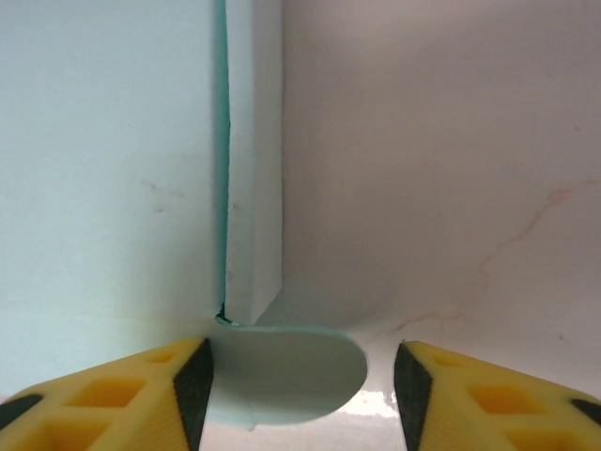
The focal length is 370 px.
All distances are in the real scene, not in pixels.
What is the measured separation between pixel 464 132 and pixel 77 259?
11.8 cm

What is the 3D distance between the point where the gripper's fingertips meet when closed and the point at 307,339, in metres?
0.014

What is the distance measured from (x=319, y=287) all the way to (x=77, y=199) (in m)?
0.077

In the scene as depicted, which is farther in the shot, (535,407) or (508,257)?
(508,257)

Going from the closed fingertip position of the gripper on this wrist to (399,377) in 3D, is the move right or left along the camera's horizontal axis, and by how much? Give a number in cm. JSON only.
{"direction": "right", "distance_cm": 2.3}

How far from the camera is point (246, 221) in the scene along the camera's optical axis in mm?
96

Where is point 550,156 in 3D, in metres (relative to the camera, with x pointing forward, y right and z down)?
(0.104, 0.072, -0.020)

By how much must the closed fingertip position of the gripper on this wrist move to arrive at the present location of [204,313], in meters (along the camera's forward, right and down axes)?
(0.007, -0.027, -0.010)

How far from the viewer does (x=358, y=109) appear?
0.117 metres

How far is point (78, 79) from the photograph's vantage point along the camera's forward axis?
3.84 inches

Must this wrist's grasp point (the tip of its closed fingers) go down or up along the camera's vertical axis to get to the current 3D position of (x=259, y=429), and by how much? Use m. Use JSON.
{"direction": "down", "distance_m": 0.040}

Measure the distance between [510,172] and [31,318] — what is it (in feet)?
0.485

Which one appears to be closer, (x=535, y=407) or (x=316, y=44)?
(x=535, y=407)

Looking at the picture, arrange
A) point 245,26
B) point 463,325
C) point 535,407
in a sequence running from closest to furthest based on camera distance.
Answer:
point 535,407, point 245,26, point 463,325

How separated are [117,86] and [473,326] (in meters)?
0.123

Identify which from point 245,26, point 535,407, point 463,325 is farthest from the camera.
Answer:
point 463,325

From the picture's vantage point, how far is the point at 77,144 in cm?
10.0

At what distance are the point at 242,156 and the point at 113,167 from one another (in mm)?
36

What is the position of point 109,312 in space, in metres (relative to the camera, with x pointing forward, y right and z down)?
(0.103, -0.053, 0.025)

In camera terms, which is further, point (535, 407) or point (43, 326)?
point (43, 326)

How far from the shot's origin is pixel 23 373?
0.370 feet

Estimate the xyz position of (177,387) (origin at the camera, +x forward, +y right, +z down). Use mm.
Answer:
(71, -24, 31)

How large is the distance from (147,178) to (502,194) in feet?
0.331

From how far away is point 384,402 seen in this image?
4.75 inches

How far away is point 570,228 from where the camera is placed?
0.342 ft

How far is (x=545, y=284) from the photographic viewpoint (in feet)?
0.350

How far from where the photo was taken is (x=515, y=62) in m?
0.105
